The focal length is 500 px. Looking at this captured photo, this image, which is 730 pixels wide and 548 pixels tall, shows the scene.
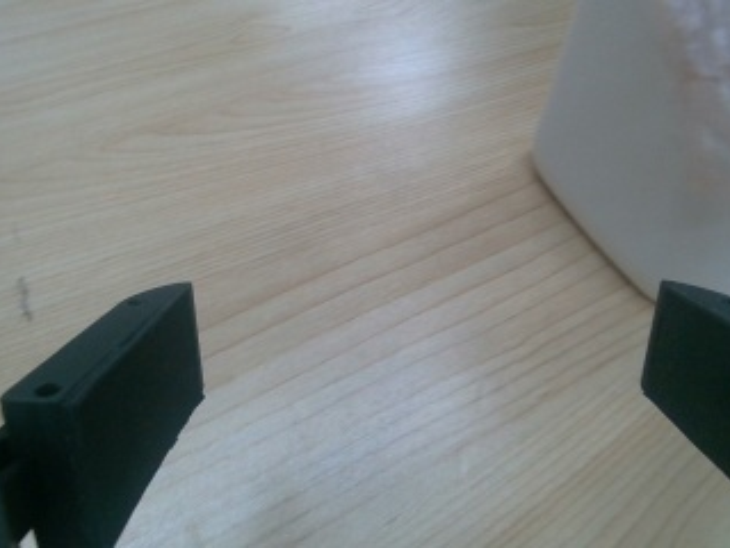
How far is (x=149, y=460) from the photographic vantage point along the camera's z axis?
76 mm

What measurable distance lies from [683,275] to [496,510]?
9.4 centimetres

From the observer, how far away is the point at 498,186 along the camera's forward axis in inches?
8.17

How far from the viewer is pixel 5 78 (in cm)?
23.7

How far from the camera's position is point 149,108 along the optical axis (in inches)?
8.98

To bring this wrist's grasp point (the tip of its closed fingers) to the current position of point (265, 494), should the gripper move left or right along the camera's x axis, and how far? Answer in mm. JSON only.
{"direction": "left", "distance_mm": 39}

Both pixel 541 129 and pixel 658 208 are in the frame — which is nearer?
pixel 658 208

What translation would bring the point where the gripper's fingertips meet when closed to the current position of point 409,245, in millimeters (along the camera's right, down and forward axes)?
(7, -18, 76)

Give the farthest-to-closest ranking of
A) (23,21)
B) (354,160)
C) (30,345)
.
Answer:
(23,21) > (354,160) > (30,345)

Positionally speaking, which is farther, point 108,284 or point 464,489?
point 108,284

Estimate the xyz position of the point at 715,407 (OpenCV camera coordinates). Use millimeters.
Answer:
(57, 22, 79)

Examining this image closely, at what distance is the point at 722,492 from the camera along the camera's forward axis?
0.144 metres

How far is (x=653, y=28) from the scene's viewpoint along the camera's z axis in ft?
0.430

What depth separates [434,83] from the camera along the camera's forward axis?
24.4 centimetres

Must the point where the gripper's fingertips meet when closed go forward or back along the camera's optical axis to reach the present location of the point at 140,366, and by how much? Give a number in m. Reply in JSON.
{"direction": "back", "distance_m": 0.040}

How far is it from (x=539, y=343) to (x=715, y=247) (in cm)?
5.9

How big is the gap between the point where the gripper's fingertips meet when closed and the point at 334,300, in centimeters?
6.6

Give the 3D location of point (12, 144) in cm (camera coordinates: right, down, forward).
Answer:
(-15.3, -5.6, 21.4)

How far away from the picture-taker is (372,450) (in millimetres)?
149

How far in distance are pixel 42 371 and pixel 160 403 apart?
0.019 m

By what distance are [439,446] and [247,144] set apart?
14.7 centimetres

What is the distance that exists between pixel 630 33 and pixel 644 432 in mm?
119

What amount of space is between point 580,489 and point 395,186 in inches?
5.03

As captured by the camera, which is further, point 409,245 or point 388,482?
point 409,245

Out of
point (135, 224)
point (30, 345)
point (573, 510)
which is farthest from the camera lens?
point (135, 224)

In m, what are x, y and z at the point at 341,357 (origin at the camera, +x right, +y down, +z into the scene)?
(-0.008, 0.028, 0.165)

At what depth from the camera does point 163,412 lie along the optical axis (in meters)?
0.080
